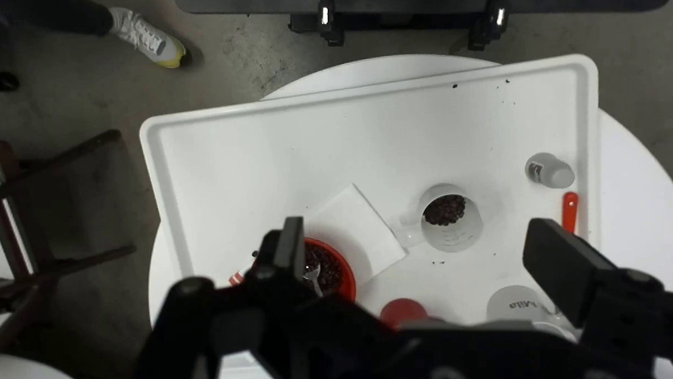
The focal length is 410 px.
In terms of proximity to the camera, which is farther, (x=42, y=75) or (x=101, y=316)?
(x=101, y=316)

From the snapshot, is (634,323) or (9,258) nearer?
(634,323)

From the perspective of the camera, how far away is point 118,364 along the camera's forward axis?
171.9 centimetres

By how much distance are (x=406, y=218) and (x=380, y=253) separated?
2.82 inches

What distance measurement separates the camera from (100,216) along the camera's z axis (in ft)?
5.03

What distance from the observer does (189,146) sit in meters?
0.65

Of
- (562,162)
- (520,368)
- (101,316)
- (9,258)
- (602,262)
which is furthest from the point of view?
(101,316)

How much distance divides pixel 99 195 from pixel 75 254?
278 mm

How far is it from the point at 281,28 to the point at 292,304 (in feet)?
4.37

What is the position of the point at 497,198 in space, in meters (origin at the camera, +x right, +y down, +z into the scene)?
(0.241, 0.014, 0.610)

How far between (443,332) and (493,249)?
581 mm

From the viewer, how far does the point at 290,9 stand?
0.52m

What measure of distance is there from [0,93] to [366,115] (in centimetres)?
151.8

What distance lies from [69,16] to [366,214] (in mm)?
970

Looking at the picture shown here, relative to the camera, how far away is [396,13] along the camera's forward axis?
1.704 feet

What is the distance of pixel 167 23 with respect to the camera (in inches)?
52.38

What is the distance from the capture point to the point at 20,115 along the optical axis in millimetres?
1463

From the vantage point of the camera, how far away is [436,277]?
2.152 ft

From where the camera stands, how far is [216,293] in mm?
111

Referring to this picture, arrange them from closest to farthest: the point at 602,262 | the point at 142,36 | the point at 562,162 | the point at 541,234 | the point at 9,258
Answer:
the point at 602,262, the point at 541,234, the point at 562,162, the point at 9,258, the point at 142,36

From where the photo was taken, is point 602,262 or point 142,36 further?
point 142,36

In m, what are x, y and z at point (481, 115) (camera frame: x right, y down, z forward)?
(0.208, -0.106, 0.582)

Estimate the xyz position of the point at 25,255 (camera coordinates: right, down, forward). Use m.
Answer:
(-0.807, 0.171, 1.056)
